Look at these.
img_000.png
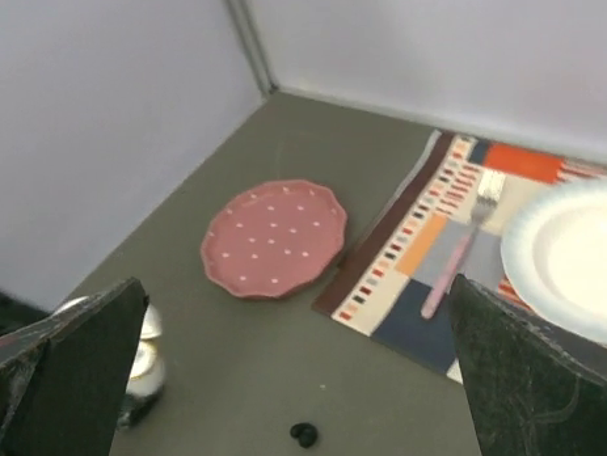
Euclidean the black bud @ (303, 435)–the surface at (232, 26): 68 cm.
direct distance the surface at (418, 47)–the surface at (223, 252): 40 cm.
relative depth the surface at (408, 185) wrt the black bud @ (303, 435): 19 cm.
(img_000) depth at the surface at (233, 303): 65 cm.
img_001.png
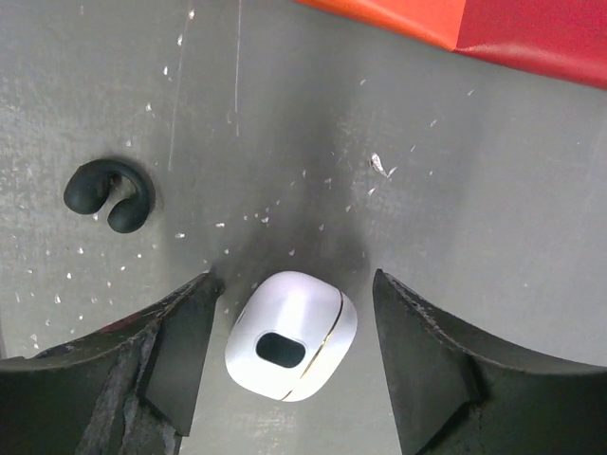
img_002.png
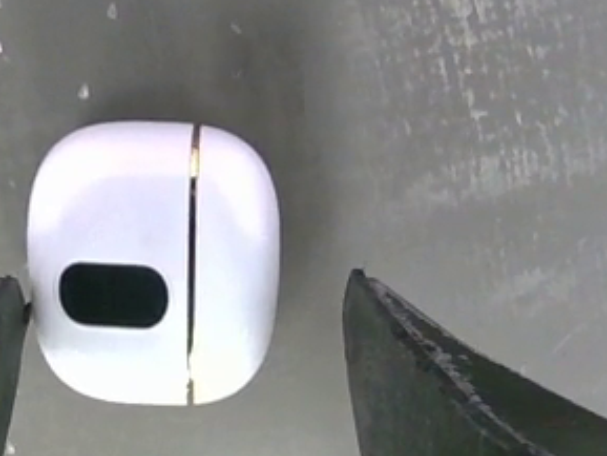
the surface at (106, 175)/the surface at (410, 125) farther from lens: The surface at (410, 125).
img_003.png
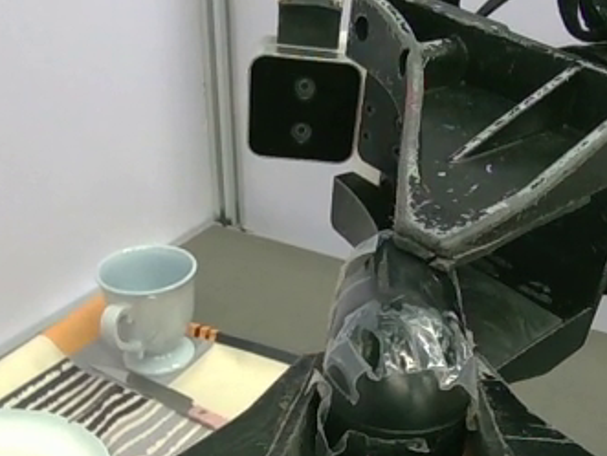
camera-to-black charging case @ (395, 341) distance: 11 cm.
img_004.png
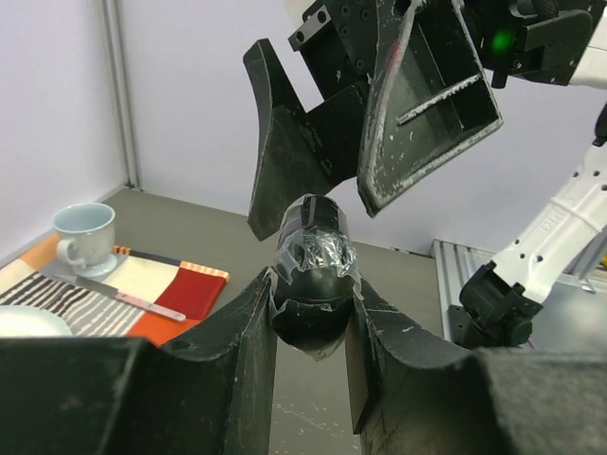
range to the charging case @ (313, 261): 10 cm.
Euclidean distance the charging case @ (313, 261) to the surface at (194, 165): 81 cm.
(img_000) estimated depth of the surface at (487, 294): 13 cm.
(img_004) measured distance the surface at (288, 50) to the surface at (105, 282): 51 cm.
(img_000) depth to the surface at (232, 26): 88 cm.
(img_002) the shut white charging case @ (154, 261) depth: 14 cm.
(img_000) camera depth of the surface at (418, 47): 72 cm.
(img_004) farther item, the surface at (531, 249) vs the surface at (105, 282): The surface at (105, 282).
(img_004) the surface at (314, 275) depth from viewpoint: 10 cm.
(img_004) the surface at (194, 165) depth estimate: 85 cm.
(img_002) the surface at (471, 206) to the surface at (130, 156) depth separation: 3 cm.
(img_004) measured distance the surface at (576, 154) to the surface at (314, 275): 77 cm.
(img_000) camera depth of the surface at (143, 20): 75 cm.
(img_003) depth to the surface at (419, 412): 11 cm.
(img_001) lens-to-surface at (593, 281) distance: 18 cm.
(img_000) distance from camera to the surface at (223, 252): 69 cm.
